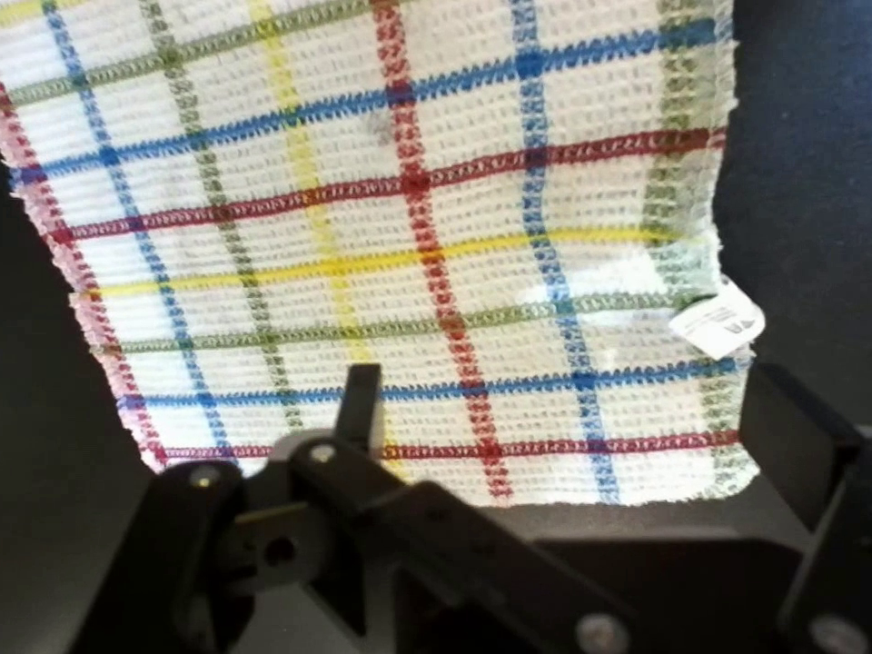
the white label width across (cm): 2.5
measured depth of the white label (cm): 21.7
